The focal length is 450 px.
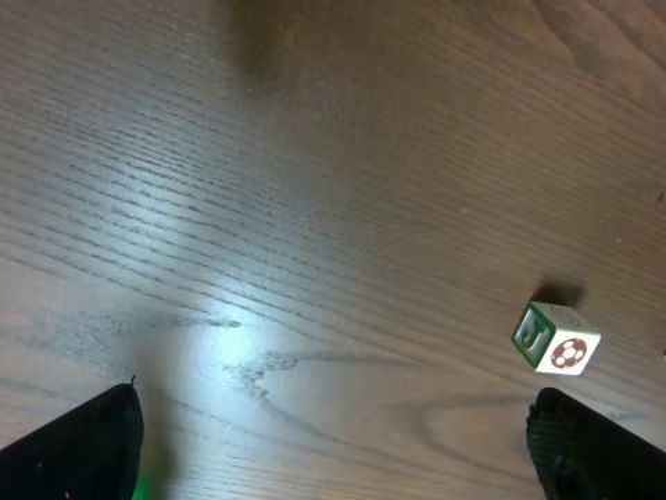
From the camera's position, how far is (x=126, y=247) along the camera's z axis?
0.213 m

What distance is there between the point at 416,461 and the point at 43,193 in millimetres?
278

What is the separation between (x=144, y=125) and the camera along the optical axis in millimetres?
192

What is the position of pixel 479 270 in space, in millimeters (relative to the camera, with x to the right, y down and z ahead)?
(81, 11, 250)

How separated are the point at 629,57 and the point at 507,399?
211 mm

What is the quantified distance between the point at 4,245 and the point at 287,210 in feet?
0.425

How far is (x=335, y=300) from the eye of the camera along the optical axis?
0.801 ft

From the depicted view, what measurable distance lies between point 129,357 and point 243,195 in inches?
4.33

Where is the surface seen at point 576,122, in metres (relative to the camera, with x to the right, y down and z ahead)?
(0.121, -0.063, 0.221)

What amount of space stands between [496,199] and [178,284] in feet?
0.550

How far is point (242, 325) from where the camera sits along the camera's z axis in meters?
0.242

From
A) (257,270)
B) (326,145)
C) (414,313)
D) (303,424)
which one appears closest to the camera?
(326,145)

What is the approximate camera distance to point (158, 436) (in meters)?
0.267

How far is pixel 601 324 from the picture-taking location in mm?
283

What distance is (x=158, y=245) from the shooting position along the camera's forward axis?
0.215 metres

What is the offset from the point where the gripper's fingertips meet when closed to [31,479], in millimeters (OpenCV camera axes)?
(-42, -2, -32)

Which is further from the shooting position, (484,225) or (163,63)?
(484,225)

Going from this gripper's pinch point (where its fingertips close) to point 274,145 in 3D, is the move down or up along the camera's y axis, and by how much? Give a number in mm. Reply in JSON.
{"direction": "up", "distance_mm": 81}

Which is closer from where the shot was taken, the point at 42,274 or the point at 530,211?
the point at 42,274

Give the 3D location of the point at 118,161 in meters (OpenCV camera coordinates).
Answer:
(-0.093, -0.038, 0.196)

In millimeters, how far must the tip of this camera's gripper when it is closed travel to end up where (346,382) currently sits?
181

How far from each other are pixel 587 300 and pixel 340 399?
0.533 ft

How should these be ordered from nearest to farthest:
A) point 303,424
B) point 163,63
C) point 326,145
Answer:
point 163,63
point 326,145
point 303,424

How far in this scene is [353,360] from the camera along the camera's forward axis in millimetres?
264

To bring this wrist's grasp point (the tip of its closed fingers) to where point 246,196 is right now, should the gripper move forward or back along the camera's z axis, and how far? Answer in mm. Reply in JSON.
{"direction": "forward", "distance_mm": 117}

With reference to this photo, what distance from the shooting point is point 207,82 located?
188 millimetres
